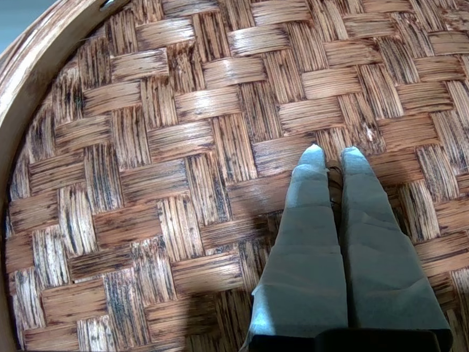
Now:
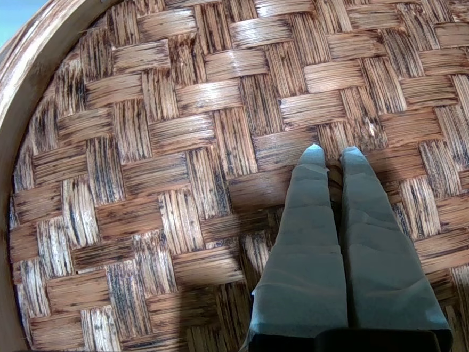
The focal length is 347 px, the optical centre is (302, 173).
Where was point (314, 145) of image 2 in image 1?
moved
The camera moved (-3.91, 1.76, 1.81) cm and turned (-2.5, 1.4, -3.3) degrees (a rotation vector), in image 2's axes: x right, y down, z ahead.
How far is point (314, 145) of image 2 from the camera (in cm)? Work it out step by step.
Same point in image 1: it moved, so can't triangulate
Estimated depth ≈ 13.6 cm
